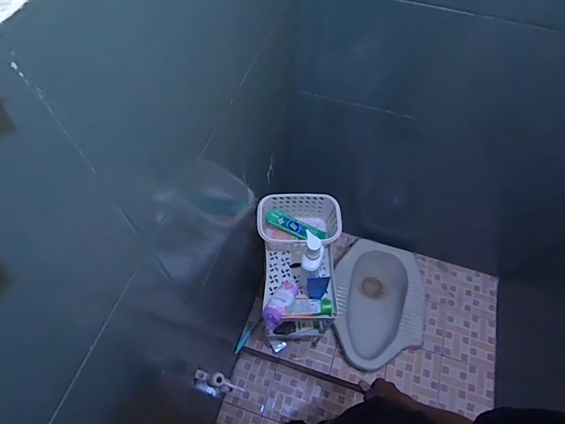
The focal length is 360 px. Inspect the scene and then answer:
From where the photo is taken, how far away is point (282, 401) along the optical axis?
1.497 metres

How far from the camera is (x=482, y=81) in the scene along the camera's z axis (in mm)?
1185

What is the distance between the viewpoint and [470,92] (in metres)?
1.248

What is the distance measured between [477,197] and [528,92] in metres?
0.554

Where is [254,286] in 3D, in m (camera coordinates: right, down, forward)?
(-0.110, 0.288, 1.397)

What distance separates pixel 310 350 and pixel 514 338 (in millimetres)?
923

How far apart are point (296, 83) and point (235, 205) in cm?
42.9

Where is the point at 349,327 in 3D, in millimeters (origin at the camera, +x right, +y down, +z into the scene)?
(267, 463, 1442)

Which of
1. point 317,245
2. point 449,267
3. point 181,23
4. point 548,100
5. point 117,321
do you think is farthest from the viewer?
point 449,267

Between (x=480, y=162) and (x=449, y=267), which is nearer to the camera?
(x=480, y=162)

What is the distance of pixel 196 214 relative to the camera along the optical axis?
3.462ft

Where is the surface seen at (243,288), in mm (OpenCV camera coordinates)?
(-149, 293, 1374)

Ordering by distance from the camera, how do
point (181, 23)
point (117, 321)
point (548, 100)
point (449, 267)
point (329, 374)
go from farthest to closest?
point (449, 267)
point (329, 374)
point (117, 321)
point (548, 100)
point (181, 23)

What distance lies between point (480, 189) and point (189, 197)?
3.916 feet

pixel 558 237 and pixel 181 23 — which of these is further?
pixel 558 237

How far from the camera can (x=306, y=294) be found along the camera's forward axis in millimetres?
1032

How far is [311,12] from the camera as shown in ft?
2.946

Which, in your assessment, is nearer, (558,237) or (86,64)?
(86,64)

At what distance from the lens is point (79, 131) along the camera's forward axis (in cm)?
94.5

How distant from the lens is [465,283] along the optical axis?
1583 mm

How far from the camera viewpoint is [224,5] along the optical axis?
3.018 feet

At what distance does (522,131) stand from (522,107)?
104 mm

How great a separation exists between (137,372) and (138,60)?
41.82 inches
